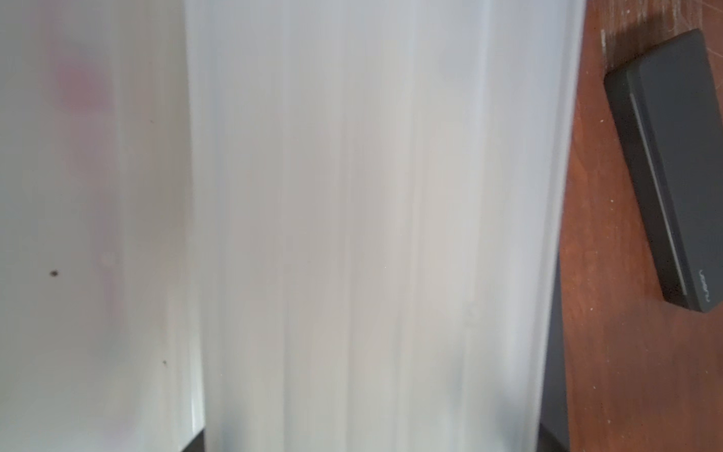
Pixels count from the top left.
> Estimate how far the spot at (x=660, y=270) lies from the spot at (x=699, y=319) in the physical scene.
~7.8 centimeters
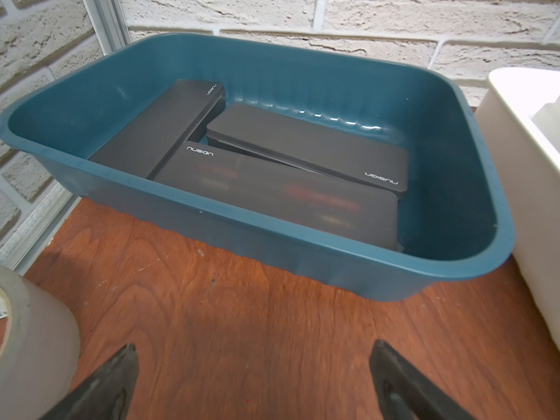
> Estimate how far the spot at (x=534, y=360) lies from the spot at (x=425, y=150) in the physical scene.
~16.9 centimeters
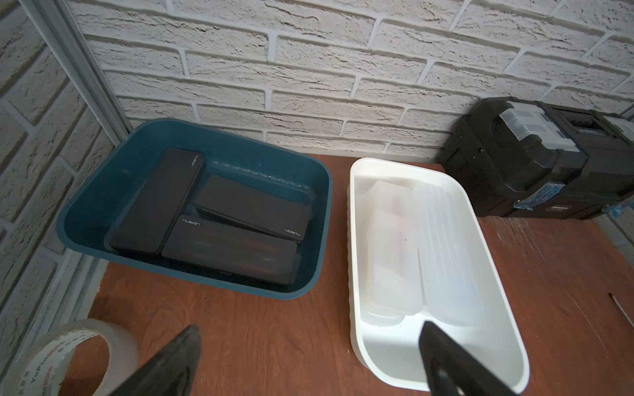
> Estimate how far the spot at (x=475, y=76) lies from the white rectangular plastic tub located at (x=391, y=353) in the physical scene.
~52.7 centimeters
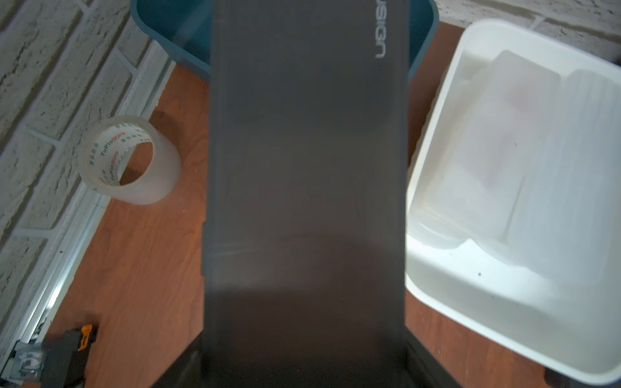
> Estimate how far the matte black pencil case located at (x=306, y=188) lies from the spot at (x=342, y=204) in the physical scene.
~1.3 centimeters
